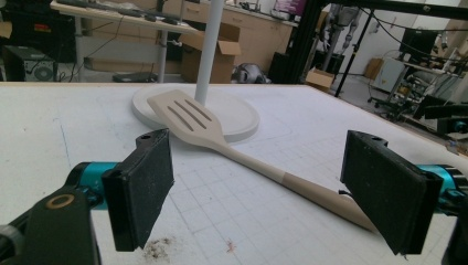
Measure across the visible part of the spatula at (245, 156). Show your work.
Real span ≈ 27.3 cm
Opposite edges: (152, 97), (343, 218)
Apparent span = √((343 - 152)² + (218 - 97)²) = 226 px
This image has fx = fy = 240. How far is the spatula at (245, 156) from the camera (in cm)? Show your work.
Distance = focal length × real span / apparent span = 240 × 27.3 / 226 = 29.0 cm
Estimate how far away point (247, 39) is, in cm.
313.6
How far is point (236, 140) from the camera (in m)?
0.344
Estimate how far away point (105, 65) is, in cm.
231.8
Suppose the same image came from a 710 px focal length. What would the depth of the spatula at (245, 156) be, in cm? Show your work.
Distance = focal length × real span / apparent span = 710 × 27.3 / 226 = 85.8 cm
